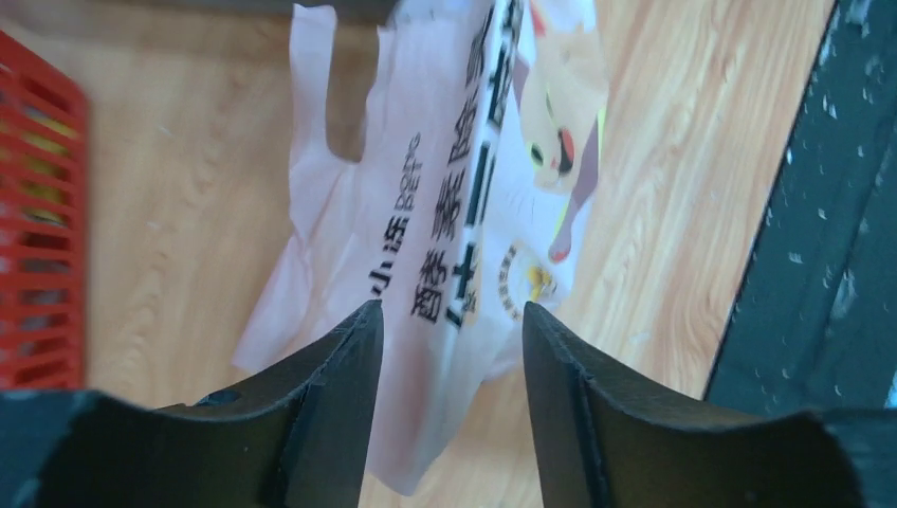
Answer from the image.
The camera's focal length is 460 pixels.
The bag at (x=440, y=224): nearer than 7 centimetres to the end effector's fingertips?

Yes

